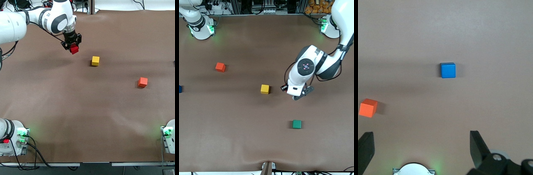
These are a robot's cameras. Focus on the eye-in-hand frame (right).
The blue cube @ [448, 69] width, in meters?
0.058 meters
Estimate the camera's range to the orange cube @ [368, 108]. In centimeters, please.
61.0 centimeters
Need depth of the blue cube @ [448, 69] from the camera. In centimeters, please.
57.8 centimeters
